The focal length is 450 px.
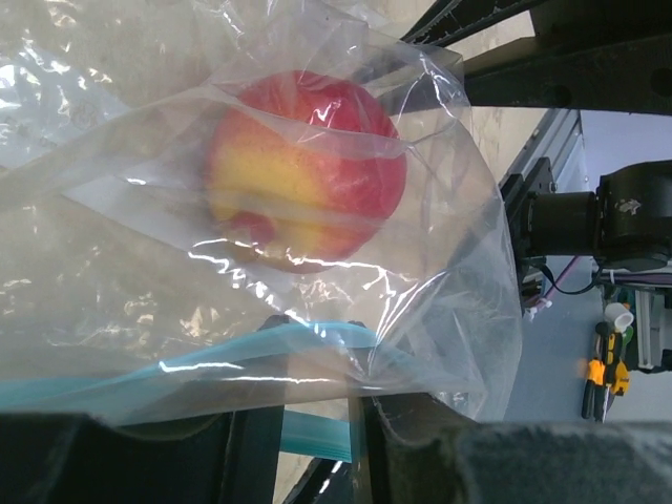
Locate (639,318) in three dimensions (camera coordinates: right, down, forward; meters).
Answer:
(0.841, 0.185, 1.234)

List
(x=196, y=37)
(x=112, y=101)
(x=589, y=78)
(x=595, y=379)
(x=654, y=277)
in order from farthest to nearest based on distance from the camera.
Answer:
(x=595, y=379) > (x=654, y=277) > (x=196, y=37) > (x=112, y=101) > (x=589, y=78)

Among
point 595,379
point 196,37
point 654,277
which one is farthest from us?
point 595,379

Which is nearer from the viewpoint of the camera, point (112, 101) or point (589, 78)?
point (589, 78)

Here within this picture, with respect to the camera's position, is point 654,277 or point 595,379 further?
point 595,379

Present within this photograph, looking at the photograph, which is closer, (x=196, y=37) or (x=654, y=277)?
(x=196, y=37)

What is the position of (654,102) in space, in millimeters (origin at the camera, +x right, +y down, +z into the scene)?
(87, -41, 121)

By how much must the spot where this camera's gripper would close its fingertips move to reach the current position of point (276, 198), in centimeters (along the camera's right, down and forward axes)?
(-1.5, -4.4, 1.0)

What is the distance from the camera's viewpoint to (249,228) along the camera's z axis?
0.548ft

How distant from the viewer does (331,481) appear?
9.63 inches

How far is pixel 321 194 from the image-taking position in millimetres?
154

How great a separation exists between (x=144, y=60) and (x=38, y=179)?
0.190ft

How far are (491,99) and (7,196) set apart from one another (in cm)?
15.9

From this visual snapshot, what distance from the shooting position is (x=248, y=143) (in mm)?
157

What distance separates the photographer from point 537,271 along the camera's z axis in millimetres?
479

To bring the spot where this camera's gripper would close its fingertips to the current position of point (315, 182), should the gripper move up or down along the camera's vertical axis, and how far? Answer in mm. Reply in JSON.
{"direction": "up", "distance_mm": 49}

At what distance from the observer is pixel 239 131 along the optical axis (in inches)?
6.23

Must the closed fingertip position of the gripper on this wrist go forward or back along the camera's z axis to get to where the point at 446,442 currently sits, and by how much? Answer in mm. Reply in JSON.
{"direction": "back", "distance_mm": 113}

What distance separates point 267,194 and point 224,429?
102mm

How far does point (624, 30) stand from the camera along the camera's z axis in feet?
0.405

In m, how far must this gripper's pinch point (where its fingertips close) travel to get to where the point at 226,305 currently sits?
0.049

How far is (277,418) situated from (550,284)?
49.1 centimetres

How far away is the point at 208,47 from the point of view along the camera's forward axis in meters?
0.184

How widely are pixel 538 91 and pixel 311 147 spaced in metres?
0.077

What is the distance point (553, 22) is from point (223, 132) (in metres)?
0.117

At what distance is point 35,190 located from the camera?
0.452 feet

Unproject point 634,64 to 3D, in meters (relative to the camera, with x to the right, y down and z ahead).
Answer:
(0.081, -0.051, 0.121)
